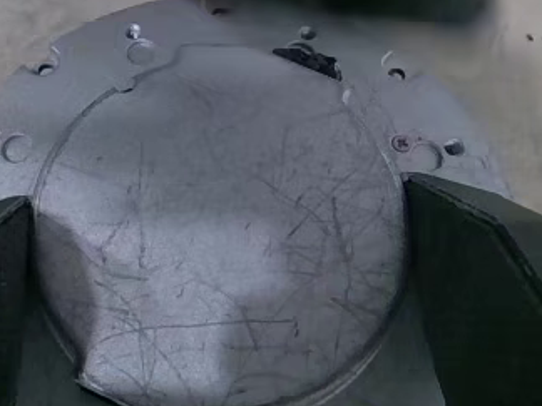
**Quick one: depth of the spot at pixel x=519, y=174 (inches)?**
5.4 inches.

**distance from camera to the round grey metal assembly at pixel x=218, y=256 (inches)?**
3.9 inches.

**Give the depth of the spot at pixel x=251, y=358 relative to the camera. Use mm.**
92 millimeters.

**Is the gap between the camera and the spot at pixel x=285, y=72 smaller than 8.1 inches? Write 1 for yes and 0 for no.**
1

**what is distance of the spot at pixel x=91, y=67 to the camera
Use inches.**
4.3 inches.

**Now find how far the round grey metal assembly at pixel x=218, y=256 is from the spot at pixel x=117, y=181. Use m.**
0.020 meters.

